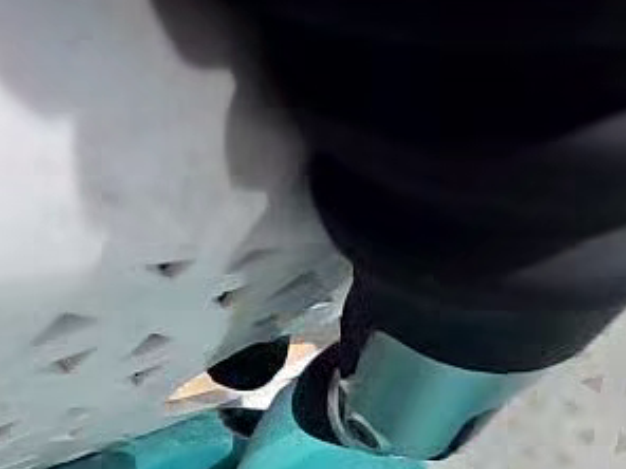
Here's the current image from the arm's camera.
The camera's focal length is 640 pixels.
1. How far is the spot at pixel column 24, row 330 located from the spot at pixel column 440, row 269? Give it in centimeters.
About 4.1 centimeters, straight-line.
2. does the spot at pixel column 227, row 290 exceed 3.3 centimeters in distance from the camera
yes
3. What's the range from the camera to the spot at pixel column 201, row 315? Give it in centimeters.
Around 8.3 centimeters.
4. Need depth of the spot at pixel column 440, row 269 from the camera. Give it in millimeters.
Close to 64 millimeters.
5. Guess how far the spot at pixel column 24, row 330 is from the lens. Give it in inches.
Depth: 2.3 inches.
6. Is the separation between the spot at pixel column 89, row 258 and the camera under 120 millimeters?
yes
